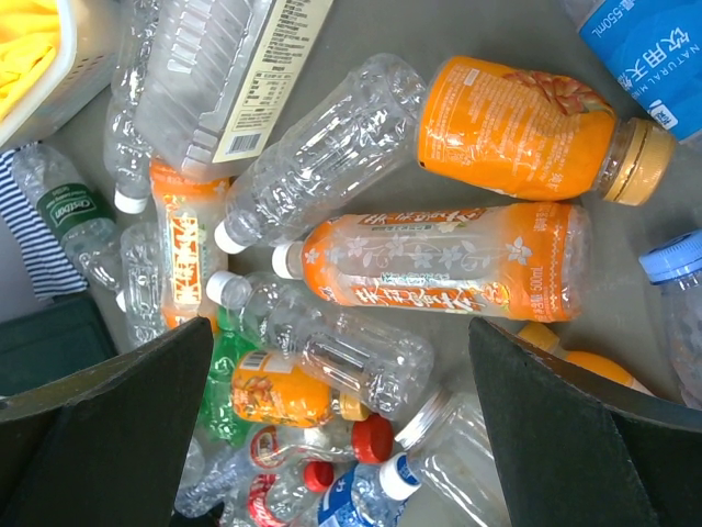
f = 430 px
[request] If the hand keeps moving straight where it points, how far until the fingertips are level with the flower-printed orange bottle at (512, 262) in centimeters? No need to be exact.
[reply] about 6 centimetres
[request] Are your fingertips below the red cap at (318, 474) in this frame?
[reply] no
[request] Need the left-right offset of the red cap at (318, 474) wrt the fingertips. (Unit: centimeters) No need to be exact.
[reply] left: 3 centimetres
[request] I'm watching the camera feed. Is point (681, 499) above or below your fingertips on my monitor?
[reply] below
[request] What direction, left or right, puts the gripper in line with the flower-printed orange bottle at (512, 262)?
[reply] right
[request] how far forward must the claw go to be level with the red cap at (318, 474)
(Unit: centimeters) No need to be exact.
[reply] about 3 centimetres
